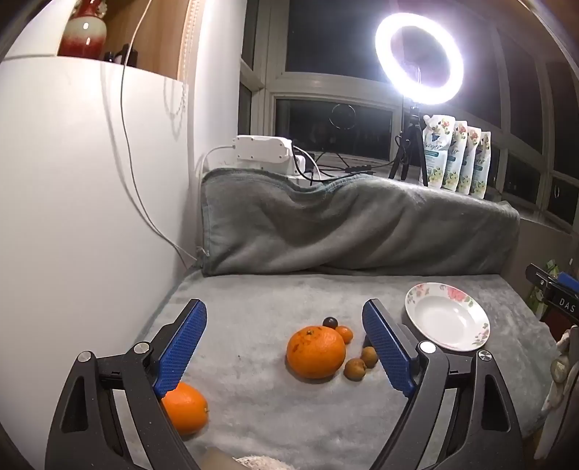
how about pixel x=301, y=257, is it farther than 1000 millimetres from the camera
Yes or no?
No
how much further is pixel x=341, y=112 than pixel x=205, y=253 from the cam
637 millimetres
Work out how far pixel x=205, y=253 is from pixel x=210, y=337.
165 millimetres
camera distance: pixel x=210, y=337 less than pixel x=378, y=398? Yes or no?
No
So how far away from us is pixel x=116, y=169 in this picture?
218 millimetres
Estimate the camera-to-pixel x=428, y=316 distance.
322 millimetres
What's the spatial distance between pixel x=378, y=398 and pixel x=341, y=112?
1191 millimetres
